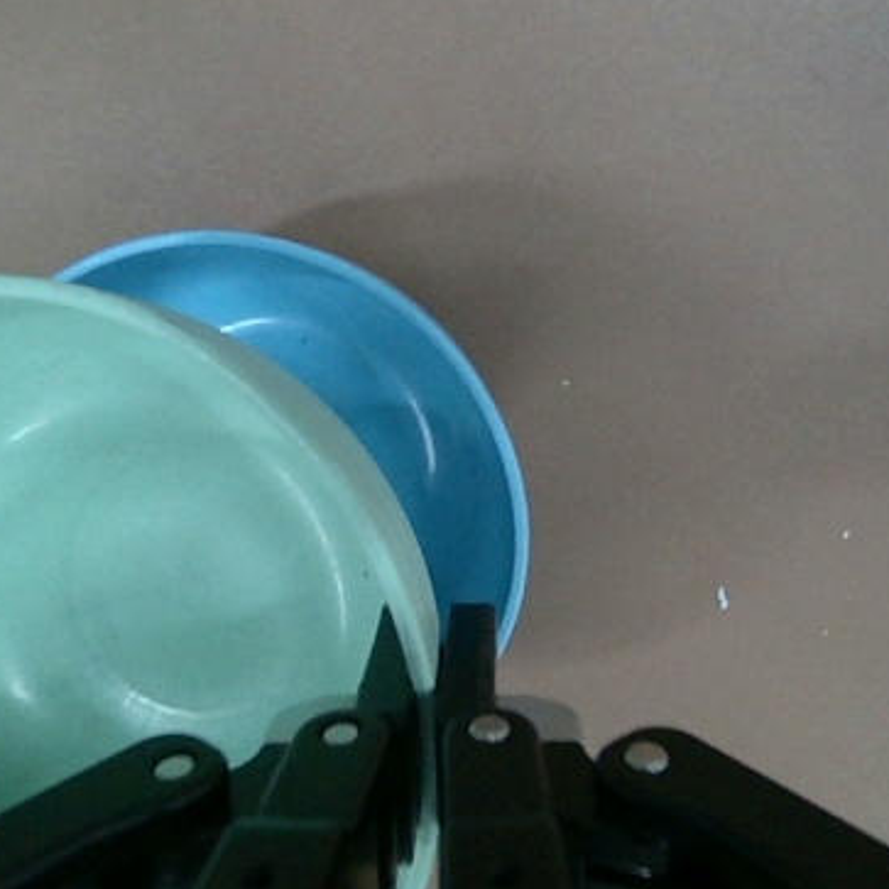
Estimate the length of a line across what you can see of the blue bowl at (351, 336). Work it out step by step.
Real size ≈ 10.4 cm
Edge pixels: (173, 233), (528, 549)
Size in pixels = sqrt((528 - 173)^2 + (549 - 233)^2) = 475 px
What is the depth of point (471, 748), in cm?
11.2
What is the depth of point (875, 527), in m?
0.247
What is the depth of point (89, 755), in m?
0.182
